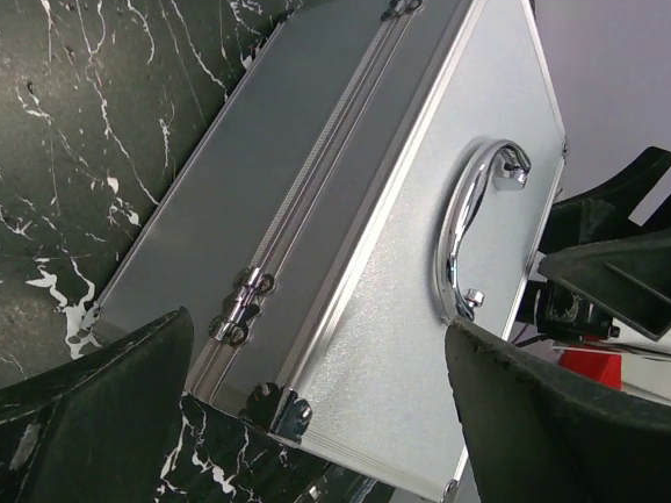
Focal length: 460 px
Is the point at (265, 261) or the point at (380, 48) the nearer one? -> Closer: the point at (265, 261)
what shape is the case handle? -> It's a curved, bow-like arch.
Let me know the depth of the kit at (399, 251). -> Its depth is about 18.0 cm.
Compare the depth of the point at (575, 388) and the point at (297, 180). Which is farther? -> The farther one is the point at (297, 180).
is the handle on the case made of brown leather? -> No, the handle is shiny, chrome-looking metal.
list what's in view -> A silver metal case with a handle and latches, a dark marble-patterned surface, black gripper fingers, some black hardware and a red and white item at the right.
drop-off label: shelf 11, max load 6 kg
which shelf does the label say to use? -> The label says shelf 11.
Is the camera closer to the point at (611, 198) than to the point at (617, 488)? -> No.
